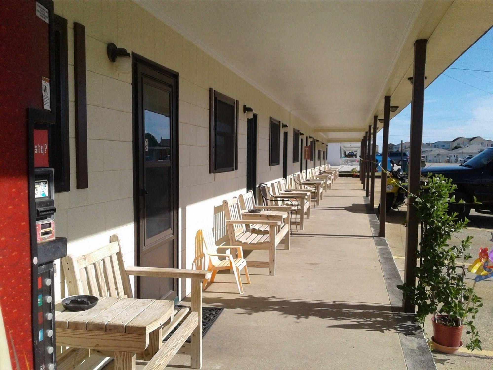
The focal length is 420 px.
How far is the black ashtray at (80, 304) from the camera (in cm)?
223.2
